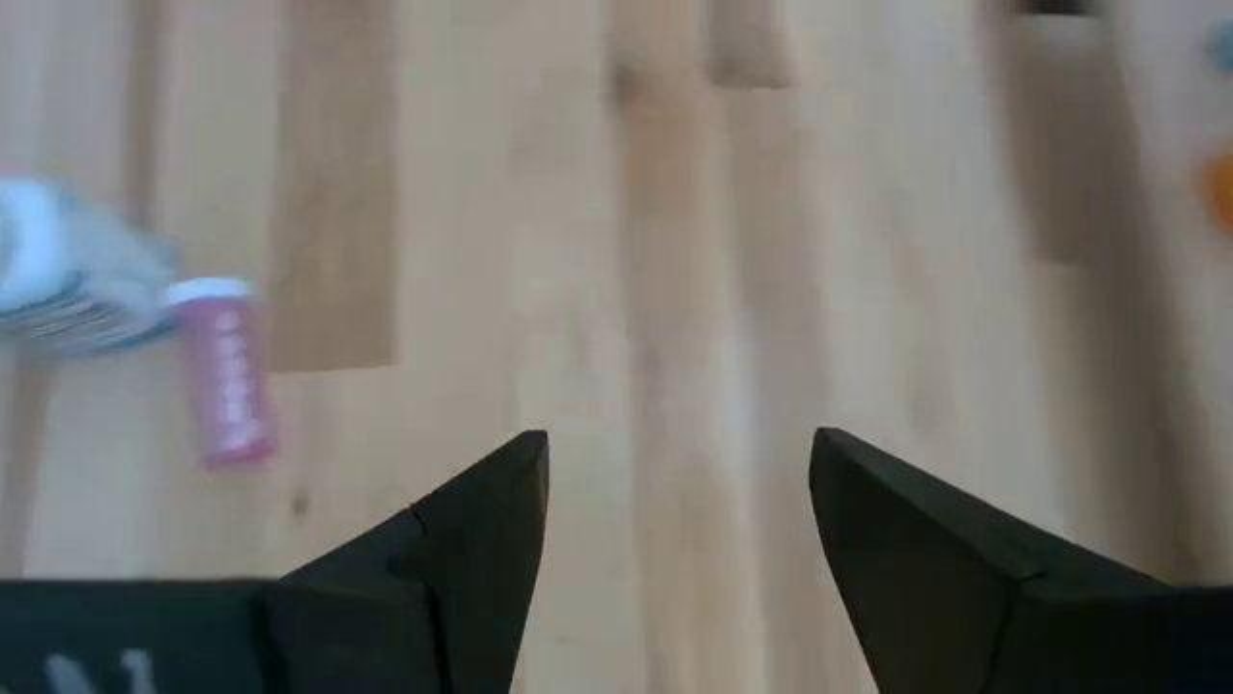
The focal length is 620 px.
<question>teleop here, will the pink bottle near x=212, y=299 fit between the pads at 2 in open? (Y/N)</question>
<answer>Y</answer>
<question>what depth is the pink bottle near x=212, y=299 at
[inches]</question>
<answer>8.8 in</answer>
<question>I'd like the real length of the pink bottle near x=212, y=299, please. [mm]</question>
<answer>68 mm</answer>
